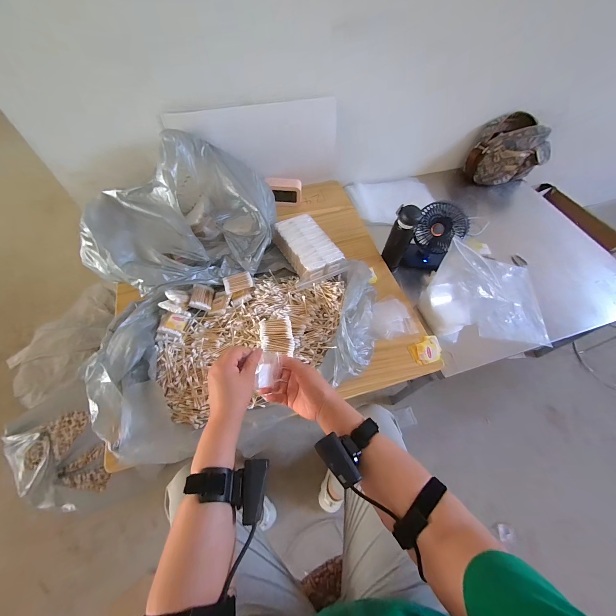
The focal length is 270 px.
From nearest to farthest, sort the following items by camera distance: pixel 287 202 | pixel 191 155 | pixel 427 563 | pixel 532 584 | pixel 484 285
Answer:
pixel 532 584
pixel 427 563
pixel 484 285
pixel 191 155
pixel 287 202

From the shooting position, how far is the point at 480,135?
1121 millimetres

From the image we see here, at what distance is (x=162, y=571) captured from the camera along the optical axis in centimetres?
27.9

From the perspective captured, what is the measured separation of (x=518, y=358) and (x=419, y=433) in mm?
615

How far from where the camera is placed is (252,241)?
2.449ft

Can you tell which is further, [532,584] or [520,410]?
[520,410]

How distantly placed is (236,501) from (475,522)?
295 mm

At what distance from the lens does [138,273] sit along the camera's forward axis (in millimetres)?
619

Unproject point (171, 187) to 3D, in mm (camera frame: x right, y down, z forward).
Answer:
(-352, -309, 686)

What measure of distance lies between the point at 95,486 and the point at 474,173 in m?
1.837

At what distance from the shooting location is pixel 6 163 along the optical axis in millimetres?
1494

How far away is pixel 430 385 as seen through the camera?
1.223 m

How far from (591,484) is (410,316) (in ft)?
3.653

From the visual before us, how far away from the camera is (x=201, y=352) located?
2.097ft

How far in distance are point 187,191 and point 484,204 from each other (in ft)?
4.154

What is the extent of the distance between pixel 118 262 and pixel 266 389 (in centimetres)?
46.1

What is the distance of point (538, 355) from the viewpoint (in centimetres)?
128.8

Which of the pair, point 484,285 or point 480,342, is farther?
point 480,342

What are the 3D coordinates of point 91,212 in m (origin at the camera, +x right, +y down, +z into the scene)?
(-0.556, -0.243, 0.680)

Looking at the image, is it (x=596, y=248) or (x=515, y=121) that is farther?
(x=515, y=121)

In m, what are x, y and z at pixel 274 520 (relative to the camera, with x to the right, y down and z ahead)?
(-0.116, 0.719, 0.906)

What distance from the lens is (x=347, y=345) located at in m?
0.611

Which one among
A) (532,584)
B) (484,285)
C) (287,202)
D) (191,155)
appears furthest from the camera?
(287,202)
